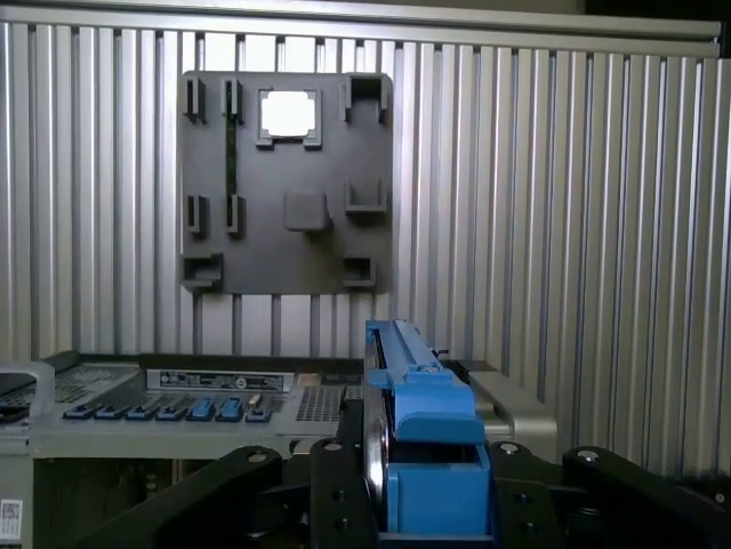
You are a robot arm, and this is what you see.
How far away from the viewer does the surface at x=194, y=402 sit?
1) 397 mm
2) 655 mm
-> 1
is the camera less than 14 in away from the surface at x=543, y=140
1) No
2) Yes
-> 1
